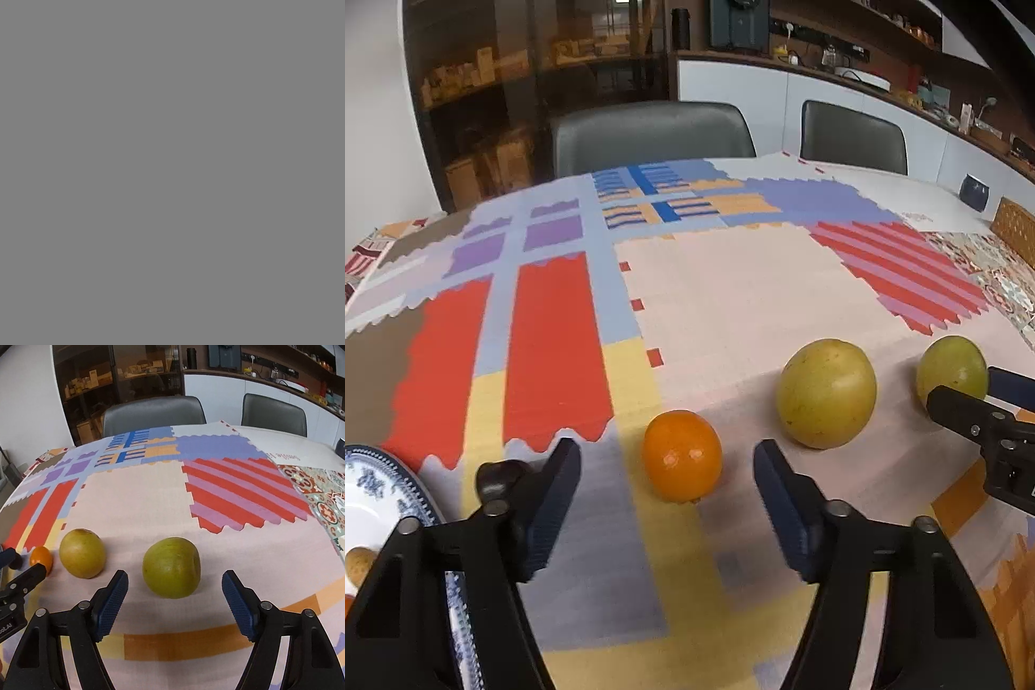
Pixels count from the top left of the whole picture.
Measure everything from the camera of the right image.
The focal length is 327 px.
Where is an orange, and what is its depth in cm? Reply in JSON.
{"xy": [682, 455], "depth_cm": 11.7}
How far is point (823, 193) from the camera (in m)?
0.375
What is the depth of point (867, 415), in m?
0.121
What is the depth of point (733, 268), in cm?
24.3
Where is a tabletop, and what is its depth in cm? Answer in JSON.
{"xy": [750, 297], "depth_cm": 21.9}
